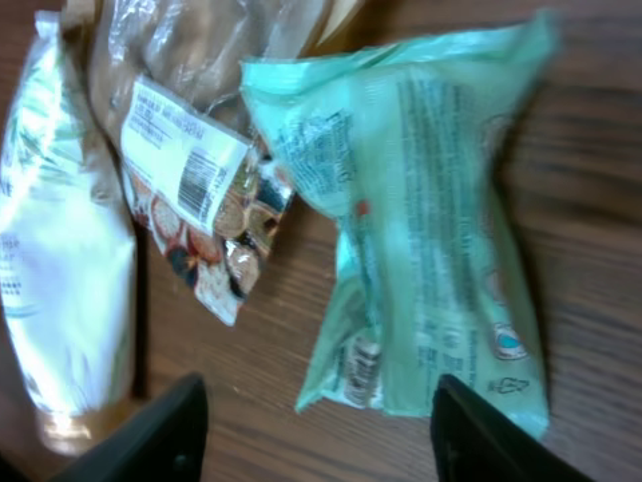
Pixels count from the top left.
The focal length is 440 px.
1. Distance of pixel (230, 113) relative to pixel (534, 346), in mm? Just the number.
122
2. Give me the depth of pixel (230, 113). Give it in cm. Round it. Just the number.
15
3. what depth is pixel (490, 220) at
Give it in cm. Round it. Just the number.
12
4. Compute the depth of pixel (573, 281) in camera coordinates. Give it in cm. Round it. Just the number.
13
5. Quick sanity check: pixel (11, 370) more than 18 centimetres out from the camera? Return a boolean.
True
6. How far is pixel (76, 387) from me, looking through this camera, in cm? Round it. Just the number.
22
